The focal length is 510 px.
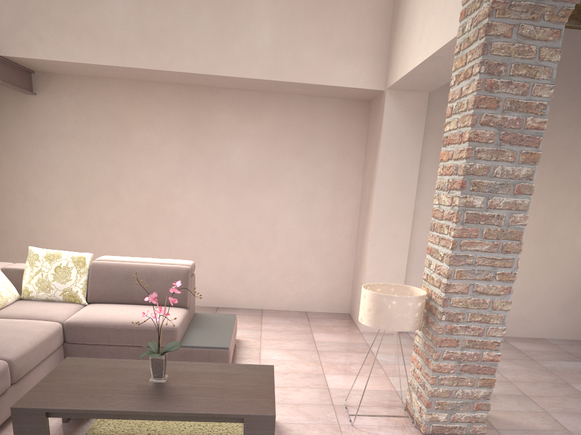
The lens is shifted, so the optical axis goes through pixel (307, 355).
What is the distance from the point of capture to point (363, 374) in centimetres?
406

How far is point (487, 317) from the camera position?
2907 mm

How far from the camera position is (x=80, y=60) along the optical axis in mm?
4360

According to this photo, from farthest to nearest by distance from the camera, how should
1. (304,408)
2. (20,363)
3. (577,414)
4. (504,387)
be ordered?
1. (504,387)
2. (577,414)
3. (304,408)
4. (20,363)

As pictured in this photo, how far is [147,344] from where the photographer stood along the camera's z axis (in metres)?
3.65

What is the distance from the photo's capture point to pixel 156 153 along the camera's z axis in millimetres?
5260

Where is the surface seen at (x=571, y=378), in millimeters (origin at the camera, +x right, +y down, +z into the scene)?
(2213, 197, 4326)

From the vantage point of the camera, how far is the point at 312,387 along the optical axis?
373cm

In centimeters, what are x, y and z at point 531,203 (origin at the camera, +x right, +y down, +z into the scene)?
(219, -148, 503)

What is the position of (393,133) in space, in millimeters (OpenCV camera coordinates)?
(775, -2004, 4662)

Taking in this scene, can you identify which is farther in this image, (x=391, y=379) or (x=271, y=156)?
(x=271, y=156)

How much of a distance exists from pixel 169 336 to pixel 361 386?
1.43m

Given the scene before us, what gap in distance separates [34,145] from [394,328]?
4.37 m

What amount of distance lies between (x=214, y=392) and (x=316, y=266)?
338cm

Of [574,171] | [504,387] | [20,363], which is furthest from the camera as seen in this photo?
[574,171]

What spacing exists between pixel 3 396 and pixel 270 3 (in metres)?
3.79

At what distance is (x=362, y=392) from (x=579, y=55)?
3738 millimetres

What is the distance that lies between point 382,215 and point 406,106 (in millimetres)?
956

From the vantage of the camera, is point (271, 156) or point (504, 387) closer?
point (504, 387)

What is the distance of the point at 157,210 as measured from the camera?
544cm

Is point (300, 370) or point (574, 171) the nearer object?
point (300, 370)

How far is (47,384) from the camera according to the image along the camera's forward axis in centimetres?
259

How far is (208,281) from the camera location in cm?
572
